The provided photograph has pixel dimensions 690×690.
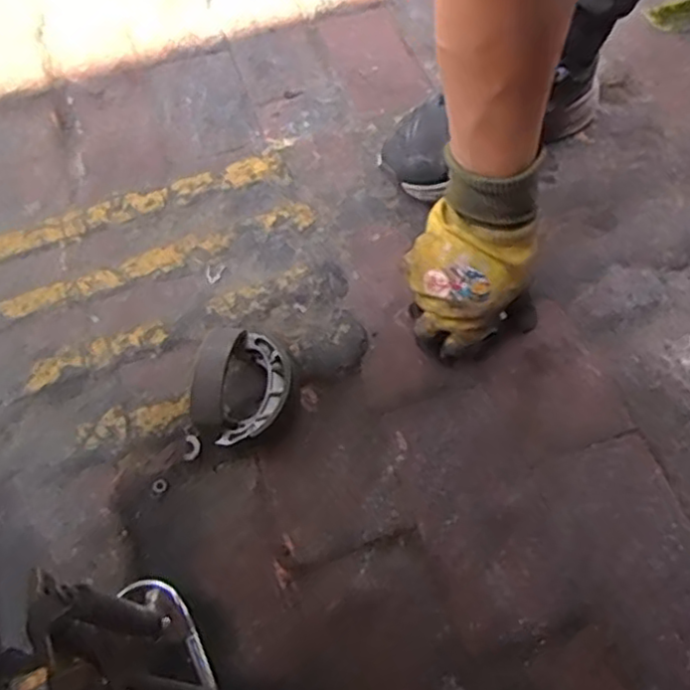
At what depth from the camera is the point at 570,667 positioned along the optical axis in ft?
1.54

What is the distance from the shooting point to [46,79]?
793 millimetres

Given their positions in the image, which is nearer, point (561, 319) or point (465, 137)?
point (465, 137)

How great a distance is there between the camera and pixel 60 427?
22.19 inches

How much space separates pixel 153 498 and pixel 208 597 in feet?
0.31

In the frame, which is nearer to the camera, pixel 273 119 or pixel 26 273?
pixel 26 273

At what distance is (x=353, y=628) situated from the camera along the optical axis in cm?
48.3

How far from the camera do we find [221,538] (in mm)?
518

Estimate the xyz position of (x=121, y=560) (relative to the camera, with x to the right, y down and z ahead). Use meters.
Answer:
(-0.168, 0.162, 0.510)

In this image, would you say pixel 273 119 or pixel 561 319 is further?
pixel 273 119

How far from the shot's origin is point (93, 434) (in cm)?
55.4

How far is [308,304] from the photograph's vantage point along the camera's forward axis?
2.015 feet

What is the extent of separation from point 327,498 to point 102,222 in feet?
1.17

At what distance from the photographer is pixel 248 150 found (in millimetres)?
716

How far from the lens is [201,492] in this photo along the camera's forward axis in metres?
0.54

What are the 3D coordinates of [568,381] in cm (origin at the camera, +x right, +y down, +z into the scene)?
(19.0, 3.1, 57.7)

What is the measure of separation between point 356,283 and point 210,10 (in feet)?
1.50

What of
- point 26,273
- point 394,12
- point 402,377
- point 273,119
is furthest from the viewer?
point 394,12

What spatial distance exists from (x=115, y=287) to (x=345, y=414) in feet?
0.81

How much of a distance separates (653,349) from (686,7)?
0.46m

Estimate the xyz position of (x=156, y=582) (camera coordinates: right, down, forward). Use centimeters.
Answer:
(-13.7, 17.3, 49.4)

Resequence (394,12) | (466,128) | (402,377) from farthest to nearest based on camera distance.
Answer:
(394,12) → (402,377) → (466,128)
